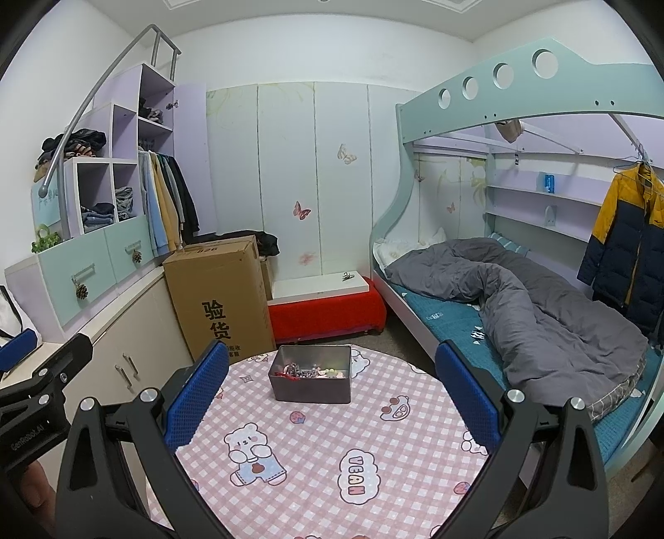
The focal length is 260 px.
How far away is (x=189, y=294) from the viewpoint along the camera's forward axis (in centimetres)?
108.5

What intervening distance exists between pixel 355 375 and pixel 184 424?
0.468 m

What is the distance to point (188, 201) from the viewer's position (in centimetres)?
140.9

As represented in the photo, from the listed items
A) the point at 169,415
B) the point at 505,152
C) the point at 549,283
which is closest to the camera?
the point at 169,415

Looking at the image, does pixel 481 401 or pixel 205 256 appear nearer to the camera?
pixel 481 401

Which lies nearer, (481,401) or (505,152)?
(481,401)

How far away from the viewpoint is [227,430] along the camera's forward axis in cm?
35.9

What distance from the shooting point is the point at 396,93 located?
157.9 centimetres

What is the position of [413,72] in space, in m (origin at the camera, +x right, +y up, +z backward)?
(0.663, 1.598, -1.538)

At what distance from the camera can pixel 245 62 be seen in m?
1.320

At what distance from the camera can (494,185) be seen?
5.921ft

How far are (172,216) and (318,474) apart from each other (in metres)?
1.387

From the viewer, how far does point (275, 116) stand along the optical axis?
1.511 meters

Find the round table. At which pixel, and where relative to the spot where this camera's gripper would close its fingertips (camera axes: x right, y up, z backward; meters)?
[332,456], offset (0.000, -0.249, -0.186)

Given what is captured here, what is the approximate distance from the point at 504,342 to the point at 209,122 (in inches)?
81.84

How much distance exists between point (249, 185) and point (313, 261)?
0.729 meters

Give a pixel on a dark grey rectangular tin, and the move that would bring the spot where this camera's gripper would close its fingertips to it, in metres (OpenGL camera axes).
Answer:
[310, 380], offset (-0.037, -0.152, -0.278)

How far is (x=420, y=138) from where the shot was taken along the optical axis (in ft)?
4.723

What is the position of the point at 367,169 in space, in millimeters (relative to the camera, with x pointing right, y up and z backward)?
(263, 727, -1749)
